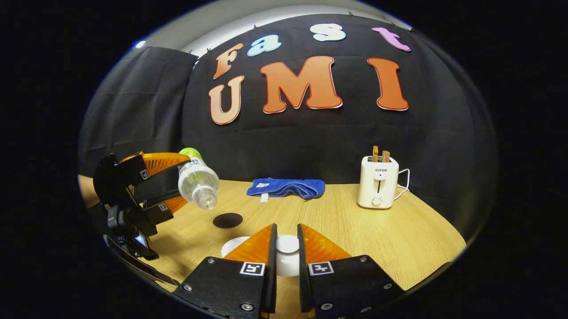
Is the gap between the camera and the white teacup lid seen at (287, 244) smaller than 200 mm?
yep
i need the depth for pixel (362, 122)
Report lengths in mm. Tell me briefly.
460 mm or so.
From the camera's point of view, which is nearer: the folded blue cloth seen at (285, 188) or the dark round coaster seen at (227, 219)? Tell me briefly.
The dark round coaster is the nearer one.
Quick one: depth of pixel (302, 194) in mm? Tell me briefly.
The depth is 507 mm.
How far does the white toaster seen at (378, 186) lie from the point of view of this shot in mm? Tell me briefly.
Estimated at 317 mm.
